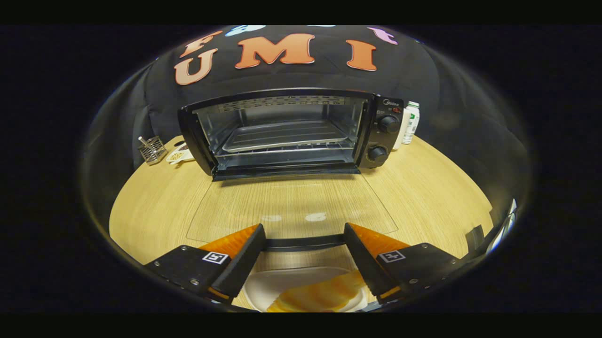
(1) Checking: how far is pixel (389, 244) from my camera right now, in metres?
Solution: approximately 0.095 m
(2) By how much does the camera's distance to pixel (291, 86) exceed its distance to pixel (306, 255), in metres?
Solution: approximately 0.465 m
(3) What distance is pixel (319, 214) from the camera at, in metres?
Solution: approximately 0.224 m
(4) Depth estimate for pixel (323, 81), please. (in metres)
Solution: approximately 0.618 m
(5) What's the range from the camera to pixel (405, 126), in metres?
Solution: approximately 0.351 m
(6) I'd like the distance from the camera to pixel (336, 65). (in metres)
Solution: approximately 0.543 m
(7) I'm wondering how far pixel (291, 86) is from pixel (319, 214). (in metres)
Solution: approximately 0.703 m
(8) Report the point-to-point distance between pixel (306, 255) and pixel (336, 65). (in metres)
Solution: approximately 0.830 m
